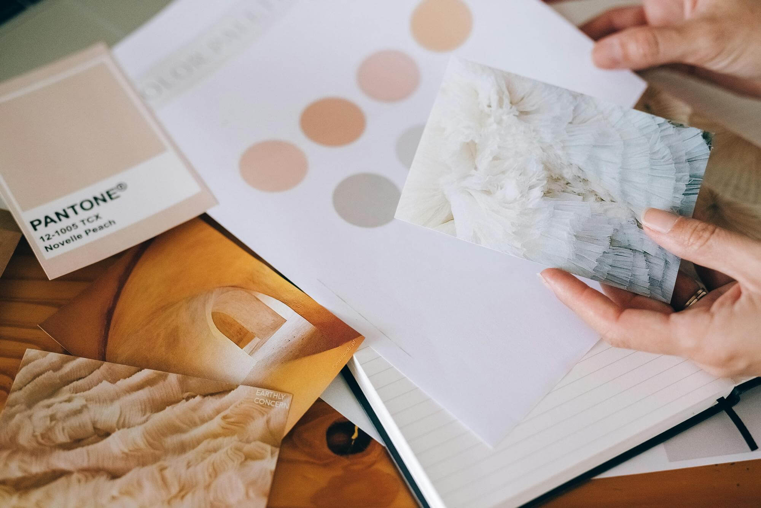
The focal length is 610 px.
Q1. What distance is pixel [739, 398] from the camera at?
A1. about 26.4 cm

